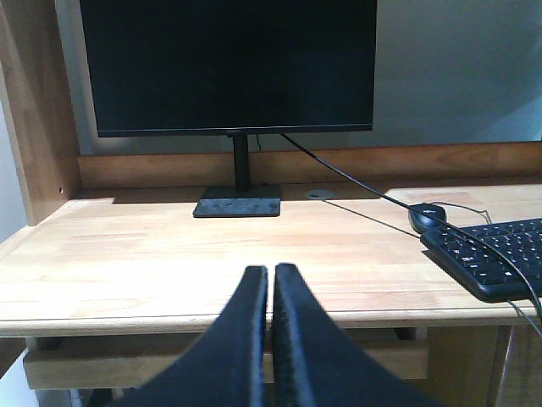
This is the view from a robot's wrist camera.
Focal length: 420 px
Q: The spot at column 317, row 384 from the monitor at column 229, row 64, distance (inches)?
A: About 31.0 in.
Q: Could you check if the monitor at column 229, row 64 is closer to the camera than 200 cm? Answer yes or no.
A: Yes.
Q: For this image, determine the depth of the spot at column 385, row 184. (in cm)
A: About 97.7 cm.
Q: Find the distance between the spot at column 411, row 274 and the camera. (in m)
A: About 0.605 m.
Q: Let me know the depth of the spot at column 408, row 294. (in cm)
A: About 55.7 cm.
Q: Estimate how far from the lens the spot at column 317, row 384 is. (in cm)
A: About 6.4 cm.
